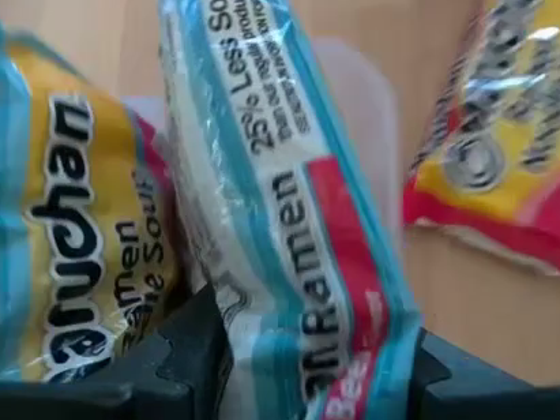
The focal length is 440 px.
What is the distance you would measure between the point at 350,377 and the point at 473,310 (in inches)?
4.81

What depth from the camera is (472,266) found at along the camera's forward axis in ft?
0.591

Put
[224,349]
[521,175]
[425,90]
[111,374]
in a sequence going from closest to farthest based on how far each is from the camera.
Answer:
[111,374] → [224,349] → [521,175] → [425,90]

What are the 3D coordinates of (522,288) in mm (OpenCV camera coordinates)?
(92, 30, 177)

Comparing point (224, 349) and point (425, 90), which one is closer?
point (224, 349)

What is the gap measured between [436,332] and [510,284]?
0.110ft

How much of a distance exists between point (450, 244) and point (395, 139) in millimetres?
49

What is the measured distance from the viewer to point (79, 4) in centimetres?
22.4

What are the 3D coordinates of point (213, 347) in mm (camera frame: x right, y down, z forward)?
(-11, 23, 72)

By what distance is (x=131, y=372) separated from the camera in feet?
0.190

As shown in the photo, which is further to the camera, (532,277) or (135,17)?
(135,17)

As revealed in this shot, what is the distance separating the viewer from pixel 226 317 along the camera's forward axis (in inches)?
3.09

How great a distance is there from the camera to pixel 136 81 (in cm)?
21.0

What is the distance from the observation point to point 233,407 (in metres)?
0.075

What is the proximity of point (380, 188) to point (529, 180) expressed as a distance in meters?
0.052

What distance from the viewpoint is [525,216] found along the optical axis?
0.517 feet

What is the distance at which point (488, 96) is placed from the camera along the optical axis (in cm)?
16.9

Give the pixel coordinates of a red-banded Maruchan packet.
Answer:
[285, 198]
